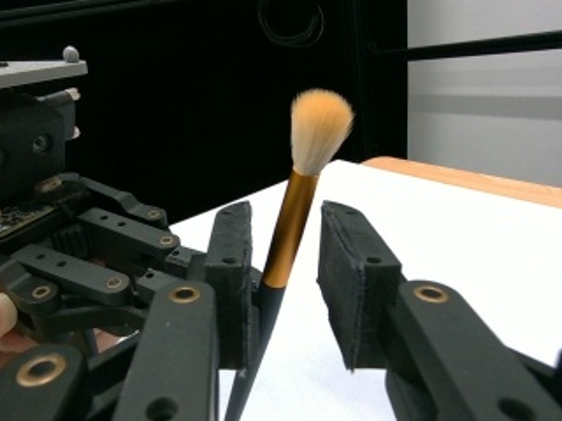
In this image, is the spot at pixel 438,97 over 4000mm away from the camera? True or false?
False.

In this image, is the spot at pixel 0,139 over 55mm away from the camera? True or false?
True.

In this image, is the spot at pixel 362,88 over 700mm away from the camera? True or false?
True.

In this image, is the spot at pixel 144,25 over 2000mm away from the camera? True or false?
False.

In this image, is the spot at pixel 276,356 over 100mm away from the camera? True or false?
True.

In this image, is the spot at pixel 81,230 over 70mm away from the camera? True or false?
True.

